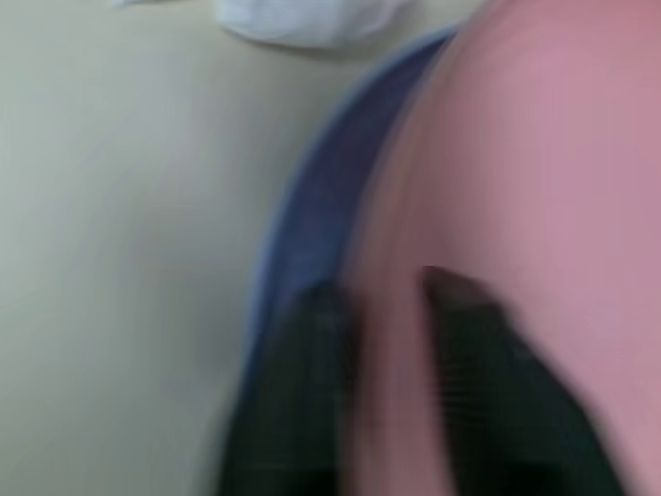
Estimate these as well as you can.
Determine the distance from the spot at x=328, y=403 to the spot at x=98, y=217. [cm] 9.3 cm
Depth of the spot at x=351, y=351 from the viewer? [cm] 8.2 cm
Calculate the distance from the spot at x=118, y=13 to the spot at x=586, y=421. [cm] 13.6 cm
